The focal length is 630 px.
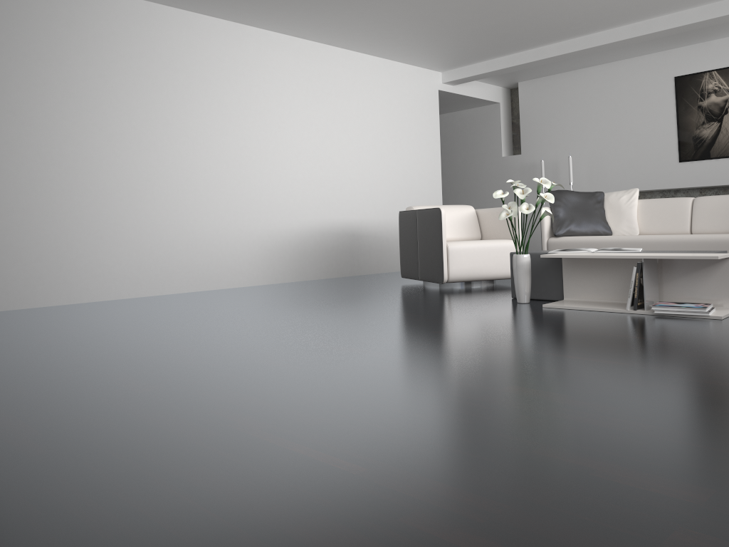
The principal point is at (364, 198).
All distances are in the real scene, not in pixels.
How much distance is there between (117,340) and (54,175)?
222 centimetres

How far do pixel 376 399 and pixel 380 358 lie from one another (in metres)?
0.58

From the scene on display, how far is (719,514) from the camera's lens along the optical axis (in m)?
1.06

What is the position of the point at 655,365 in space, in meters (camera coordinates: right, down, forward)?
(1.01, 0.58, 2.17)

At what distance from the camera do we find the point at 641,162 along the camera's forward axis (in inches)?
298

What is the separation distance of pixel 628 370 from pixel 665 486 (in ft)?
3.22

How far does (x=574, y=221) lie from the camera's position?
5727 mm

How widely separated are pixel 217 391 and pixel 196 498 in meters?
0.82

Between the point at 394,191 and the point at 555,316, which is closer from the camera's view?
the point at 555,316

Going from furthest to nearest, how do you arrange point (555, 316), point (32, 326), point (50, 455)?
point (32, 326)
point (555, 316)
point (50, 455)

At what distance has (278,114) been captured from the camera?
6.25 metres

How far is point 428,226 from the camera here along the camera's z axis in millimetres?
5198

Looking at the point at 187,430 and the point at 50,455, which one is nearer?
the point at 50,455

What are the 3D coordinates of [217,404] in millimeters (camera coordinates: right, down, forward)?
(-431, 605, 1836)

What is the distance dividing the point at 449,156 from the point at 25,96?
20.8 ft

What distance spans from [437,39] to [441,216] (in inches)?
98.6

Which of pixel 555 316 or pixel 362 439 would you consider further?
pixel 555 316

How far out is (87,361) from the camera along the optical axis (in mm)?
2541

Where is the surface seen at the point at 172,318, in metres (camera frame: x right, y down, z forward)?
(-1.15, 0.72, 3.77)

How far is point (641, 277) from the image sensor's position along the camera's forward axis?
134 inches

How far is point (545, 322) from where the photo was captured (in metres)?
3.20

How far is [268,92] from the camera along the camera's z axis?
243 inches

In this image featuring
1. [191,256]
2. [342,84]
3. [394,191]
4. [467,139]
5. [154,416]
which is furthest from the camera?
[467,139]
